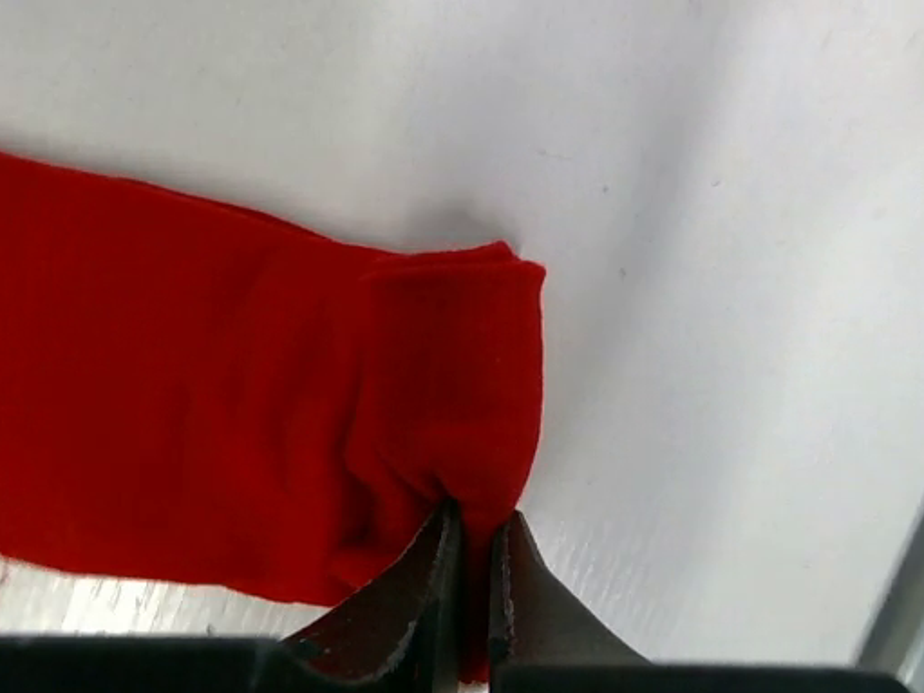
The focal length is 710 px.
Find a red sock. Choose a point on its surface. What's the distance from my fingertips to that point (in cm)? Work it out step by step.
Where the fingertips would meet: at (484, 523), depth ≈ 14.9 cm
Red sock: at (196, 389), depth ≈ 14.2 cm
Forward = object depth − fingertip depth = 14.2 − 14.9 = -0.7 cm
Right of the fingertips ≈ -5.8 cm
Down from the fingertips ≈ -2.8 cm
Total distance = √(forward² + right² + down²) = √((-0.7)² + (-5.8)² + (-2.8)²) = 6.5 cm
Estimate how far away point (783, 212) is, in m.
0.17
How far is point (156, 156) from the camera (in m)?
0.14
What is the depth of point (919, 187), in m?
0.18
